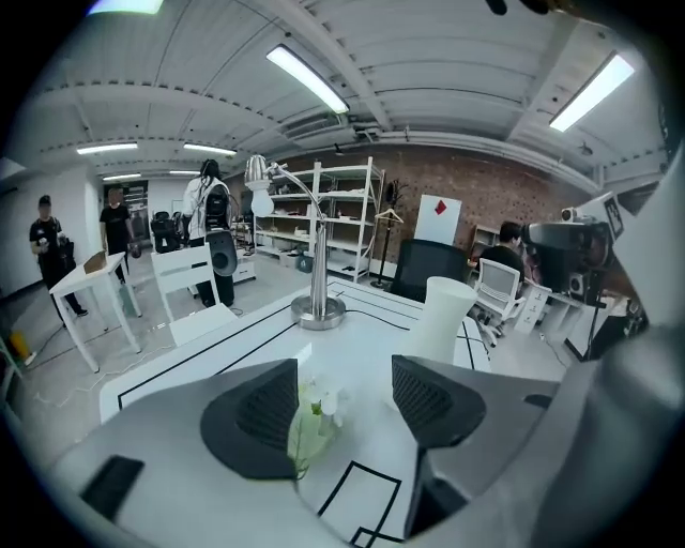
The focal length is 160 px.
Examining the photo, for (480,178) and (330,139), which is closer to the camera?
(480,178)

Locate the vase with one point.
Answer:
[443,318]

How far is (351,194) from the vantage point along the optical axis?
242.7 centimetres

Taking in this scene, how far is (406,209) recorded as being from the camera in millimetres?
2635

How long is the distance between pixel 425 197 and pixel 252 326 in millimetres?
2376

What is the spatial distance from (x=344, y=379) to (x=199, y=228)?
174.2 cm

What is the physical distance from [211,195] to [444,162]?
10.638ft

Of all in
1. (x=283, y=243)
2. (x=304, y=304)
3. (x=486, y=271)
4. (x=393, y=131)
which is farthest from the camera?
(x=283, y=243)

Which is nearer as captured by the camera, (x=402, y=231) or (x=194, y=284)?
(x=194, y=284)

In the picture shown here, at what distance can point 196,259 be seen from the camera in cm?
81.4

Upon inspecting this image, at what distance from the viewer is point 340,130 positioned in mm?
2186

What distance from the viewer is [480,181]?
6.236ft

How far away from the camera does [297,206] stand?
361.7cm

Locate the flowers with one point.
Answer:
(314,419)

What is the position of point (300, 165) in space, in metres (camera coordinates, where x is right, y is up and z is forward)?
(-1.089, 2.733, 3.423)

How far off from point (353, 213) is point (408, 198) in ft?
3.49

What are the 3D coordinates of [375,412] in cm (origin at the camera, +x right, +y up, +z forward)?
(4.9, -21.8, 21.1)

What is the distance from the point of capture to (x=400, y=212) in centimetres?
269.4

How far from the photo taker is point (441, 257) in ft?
3.35
